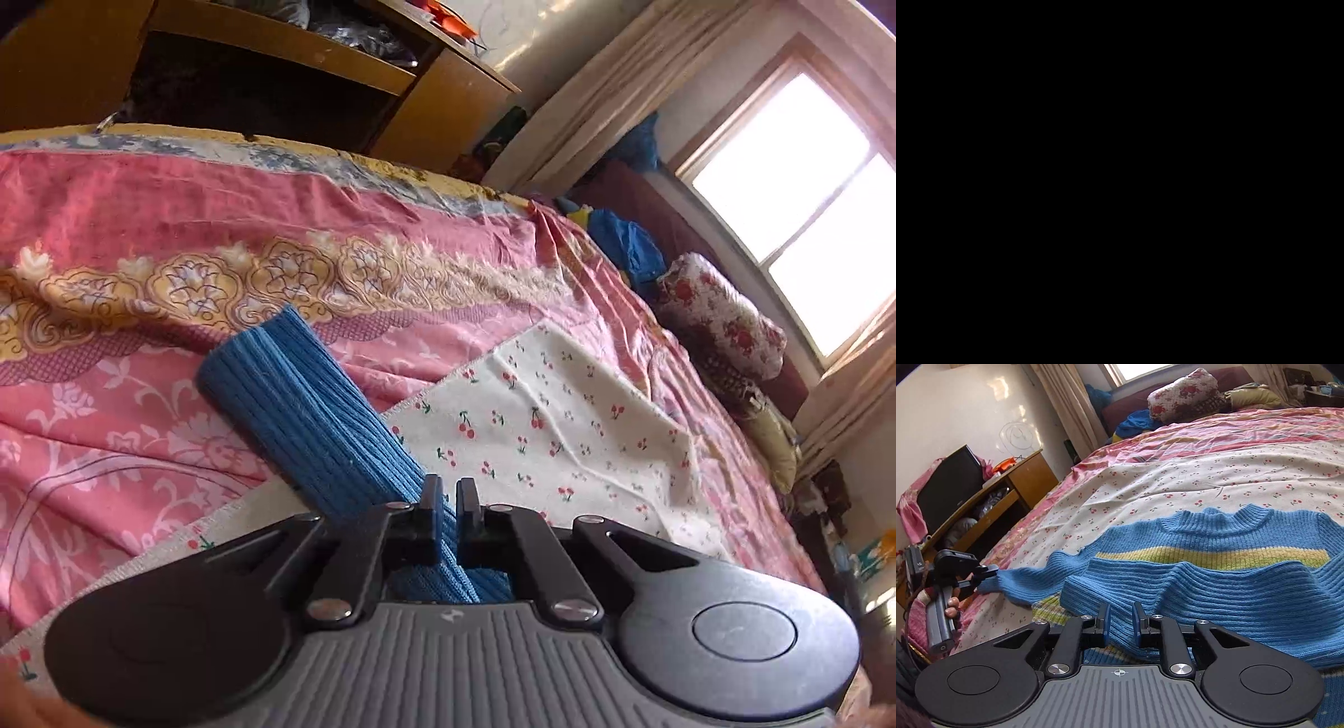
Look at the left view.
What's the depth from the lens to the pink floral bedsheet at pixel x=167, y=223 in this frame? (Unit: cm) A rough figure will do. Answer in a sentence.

From the lens, the pink floral bedsheet at pixel x=167, y=223 is about 20 cm away.

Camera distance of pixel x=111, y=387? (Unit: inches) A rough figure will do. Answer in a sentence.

Along the camera's viewing axis, pixel x=111, y=387 is 5 in out.

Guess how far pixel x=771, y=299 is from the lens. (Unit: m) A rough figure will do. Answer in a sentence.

From the lens, pixel x=771, y=299 is about 1.69 m away.

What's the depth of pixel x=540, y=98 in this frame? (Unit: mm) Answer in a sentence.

In this image, the depth of pixel x=540, y=98 is roughly 1823 mm.

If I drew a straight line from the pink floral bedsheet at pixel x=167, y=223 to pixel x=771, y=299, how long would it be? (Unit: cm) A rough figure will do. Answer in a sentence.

The direct distance between the pink floral bedsheet at pixel x=167, y=223 and pixel x=771, y=299 works out to 241 cm.

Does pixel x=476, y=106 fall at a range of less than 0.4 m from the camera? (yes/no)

No.

